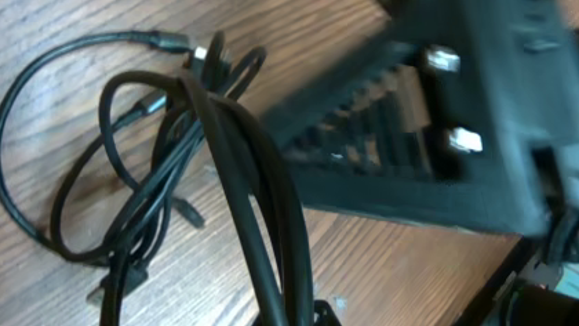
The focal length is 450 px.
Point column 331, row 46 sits 35.1 centimeters from the camera.
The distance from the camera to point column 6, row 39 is 23.7 centimeters.
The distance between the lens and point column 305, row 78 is 34.0 centimeters.
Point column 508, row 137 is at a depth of 10.4 centimeters.
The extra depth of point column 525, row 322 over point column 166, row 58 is 14.7 centimeters.
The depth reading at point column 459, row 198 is 10.7 centimeters.
